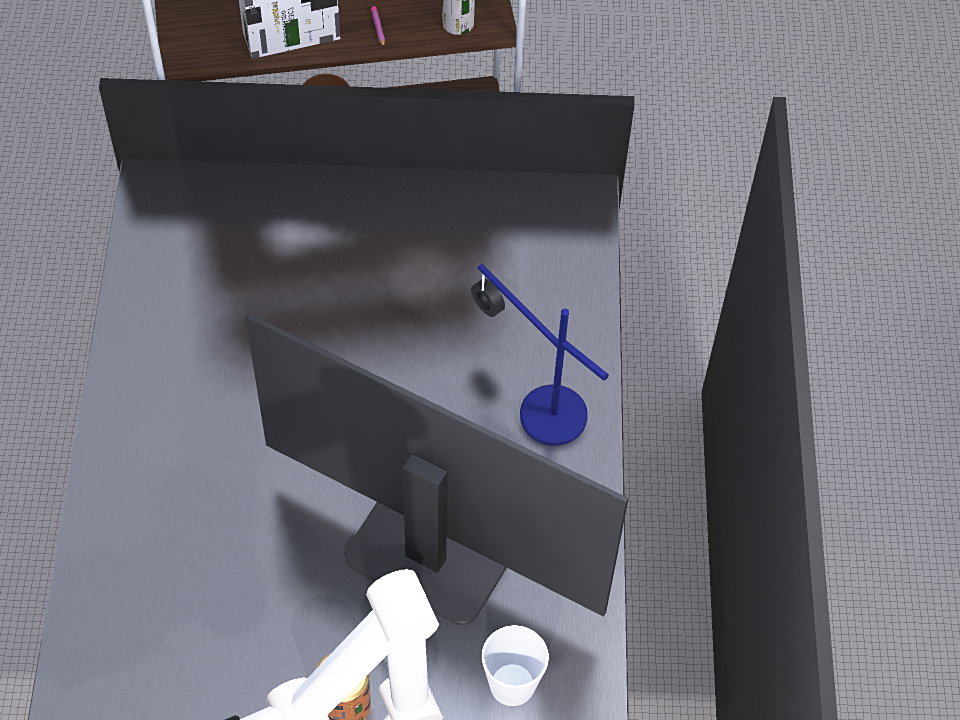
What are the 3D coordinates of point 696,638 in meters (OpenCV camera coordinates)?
(0.407, 0.523, 3.377)

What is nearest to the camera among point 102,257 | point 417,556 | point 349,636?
point 349,636

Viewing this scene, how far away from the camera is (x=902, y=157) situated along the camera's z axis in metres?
4.001

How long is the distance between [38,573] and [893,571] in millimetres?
1637

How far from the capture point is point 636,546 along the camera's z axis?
136.86 inches

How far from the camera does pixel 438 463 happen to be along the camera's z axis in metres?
2.406

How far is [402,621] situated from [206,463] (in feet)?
2.415

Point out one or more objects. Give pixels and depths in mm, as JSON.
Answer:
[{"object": "cup", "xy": [514, 663], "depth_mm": 2555}, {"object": "monitor", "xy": [436, 482], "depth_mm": 2398}]

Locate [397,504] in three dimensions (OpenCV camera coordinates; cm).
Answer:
(-11.8, 20.7, 257.6)

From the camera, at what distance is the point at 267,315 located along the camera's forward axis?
2.868m

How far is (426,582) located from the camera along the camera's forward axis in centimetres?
261.6

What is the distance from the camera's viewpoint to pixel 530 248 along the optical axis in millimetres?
2949

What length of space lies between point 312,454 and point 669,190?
62.27 inches

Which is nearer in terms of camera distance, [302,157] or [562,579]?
[562,579]

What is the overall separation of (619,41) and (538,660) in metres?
2.040

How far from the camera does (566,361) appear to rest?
2.834 m

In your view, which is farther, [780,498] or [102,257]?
[102,257]

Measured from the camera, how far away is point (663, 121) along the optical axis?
13.257 ft
